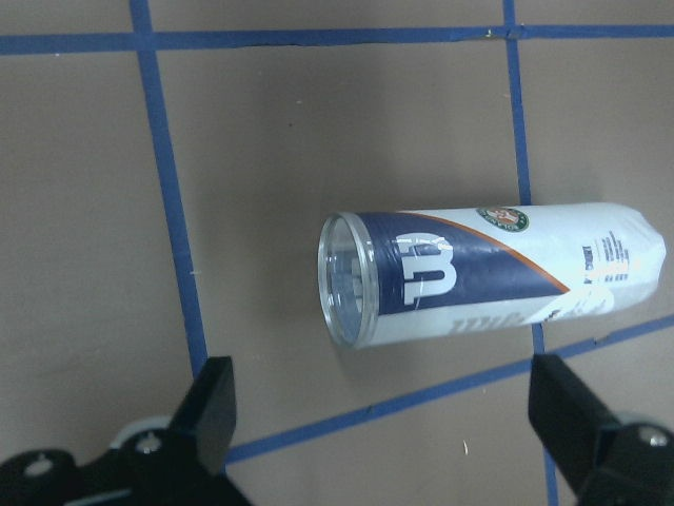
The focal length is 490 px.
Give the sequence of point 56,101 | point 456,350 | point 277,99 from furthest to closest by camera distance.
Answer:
point 456,350 > point 277,99 > point 56,101

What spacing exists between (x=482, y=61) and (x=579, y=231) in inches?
5.40

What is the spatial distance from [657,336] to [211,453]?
421 mm

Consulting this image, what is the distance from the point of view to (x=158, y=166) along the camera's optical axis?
27.5cm

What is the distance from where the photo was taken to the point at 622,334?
1.324 ft

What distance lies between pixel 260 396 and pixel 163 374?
0.193ft

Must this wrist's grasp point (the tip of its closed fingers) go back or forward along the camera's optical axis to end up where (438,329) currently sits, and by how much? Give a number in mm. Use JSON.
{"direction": "forward", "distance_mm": 106}

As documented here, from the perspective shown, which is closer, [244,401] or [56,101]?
[56,101]

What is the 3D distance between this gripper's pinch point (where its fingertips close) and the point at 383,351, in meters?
0.17

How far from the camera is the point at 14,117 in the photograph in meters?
0.25

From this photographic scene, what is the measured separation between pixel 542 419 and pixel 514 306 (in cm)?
14.6

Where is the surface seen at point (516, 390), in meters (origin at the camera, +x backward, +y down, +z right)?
(-0.369, 0.104, 0.128)

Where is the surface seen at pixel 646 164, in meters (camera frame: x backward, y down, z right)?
(-0.401, -0.071, 0.245)

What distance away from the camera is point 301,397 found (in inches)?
12.24

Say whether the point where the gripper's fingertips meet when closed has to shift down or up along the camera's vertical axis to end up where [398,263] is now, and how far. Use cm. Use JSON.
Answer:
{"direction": "up", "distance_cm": 3.3}

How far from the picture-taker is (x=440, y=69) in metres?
0.33

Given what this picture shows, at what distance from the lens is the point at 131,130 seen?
269 millimetres

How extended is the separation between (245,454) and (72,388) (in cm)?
10.6

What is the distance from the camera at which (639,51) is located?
39.2 centimetres

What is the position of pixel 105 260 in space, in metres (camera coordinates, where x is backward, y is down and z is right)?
(-0.268, 0.005, -0.131)

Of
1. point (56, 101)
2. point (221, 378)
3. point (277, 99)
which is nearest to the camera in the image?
point (221, 378)

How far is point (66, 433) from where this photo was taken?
266 mm

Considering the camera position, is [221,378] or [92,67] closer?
[221,378]

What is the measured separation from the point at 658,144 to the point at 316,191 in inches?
11.71

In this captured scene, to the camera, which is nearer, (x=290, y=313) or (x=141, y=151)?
(x=141, y=151)

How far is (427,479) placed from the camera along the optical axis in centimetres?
34.6

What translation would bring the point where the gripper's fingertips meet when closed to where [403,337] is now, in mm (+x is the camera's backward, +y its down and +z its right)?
(-101, 7, 19)
